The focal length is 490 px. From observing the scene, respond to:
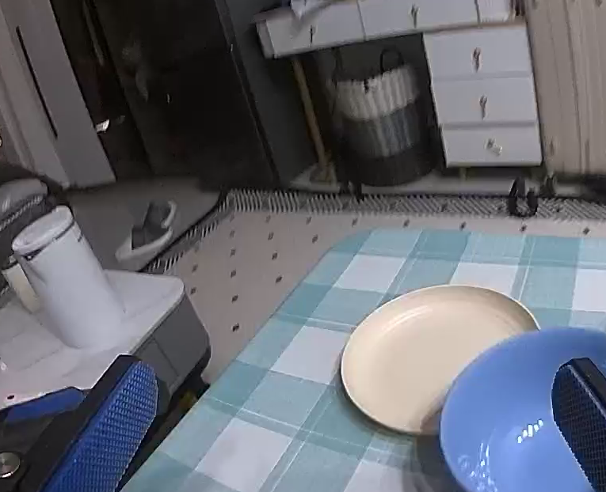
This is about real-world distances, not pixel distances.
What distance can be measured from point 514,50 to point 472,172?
21.68 inches

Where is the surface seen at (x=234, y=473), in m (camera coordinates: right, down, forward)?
(-0.068, 0.215, 0.423)

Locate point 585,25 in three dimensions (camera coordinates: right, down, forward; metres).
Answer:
(0.799, -0.636, 1.122)

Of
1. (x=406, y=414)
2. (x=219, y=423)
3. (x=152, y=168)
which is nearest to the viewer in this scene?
(x=406, y=414)

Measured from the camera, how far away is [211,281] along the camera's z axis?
164.1cm

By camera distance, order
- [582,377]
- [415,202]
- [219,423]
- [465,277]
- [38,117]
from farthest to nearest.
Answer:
[38,117]
[415,202]
[465,277]
[219,423]
[582,377]

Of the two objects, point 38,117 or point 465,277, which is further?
point 38,117

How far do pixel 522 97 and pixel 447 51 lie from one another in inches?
11.13

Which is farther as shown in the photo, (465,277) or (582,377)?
(465,277)

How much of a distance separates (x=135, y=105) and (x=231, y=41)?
863mm

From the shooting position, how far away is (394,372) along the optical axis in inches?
18.58

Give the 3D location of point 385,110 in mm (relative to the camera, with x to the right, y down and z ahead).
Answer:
(292, -488, 1683)

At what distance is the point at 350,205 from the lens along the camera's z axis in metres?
1.814

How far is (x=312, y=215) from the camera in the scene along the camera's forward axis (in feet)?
5.998

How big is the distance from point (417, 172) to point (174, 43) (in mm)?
1182

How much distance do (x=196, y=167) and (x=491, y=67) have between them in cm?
148.1

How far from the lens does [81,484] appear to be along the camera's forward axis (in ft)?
0.258

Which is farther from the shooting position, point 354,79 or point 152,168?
point 152,168

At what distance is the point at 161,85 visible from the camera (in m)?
2.139

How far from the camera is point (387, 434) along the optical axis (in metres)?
0.415

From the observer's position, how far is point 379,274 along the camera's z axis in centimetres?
62.8

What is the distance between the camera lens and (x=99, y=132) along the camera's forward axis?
2.714m

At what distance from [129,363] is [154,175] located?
277.9cm
